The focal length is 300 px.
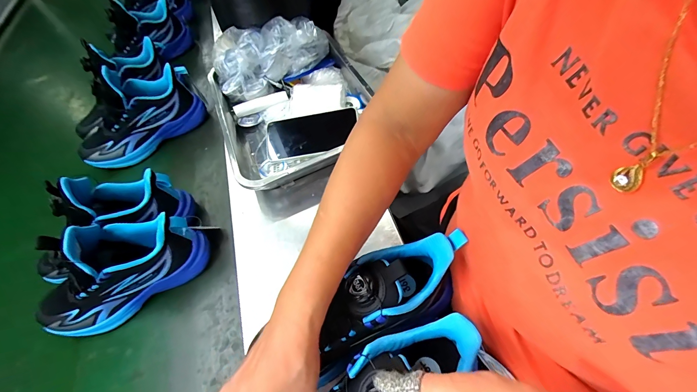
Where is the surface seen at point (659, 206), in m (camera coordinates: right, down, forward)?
(0.135, 0.004, 0.132)

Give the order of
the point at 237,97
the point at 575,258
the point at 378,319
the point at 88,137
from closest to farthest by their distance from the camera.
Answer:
the point at 575,258 → the point at 378,319 → the point at 237,97 → the point at 88,137

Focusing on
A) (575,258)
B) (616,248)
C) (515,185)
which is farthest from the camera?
(515,185)

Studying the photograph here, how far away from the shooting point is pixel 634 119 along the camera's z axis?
0.428 feet

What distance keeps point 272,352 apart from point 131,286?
296 millimetres

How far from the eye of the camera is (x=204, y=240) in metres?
0.46

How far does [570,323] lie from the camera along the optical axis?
183 millimetres

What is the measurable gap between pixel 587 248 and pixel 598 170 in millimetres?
42

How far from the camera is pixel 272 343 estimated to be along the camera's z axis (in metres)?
0.23

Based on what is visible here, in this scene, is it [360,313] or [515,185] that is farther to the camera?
[360,313]

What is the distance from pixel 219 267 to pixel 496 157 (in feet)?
1.38

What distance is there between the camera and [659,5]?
115mm

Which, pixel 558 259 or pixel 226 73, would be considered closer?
pixel 558 259

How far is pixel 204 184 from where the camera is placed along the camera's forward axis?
572 mm

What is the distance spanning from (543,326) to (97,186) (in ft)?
1.90

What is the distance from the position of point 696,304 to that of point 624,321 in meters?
0.03

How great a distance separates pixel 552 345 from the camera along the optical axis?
224mm

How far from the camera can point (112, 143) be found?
611 mm

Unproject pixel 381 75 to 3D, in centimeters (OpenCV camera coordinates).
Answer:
(9.6, -35.1, 88.4)

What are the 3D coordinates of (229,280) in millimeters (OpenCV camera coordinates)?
(-177, 126, 451)

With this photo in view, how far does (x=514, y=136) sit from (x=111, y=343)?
0.56 meters

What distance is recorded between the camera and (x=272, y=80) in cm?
61.3

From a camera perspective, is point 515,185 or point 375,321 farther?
point 375,321
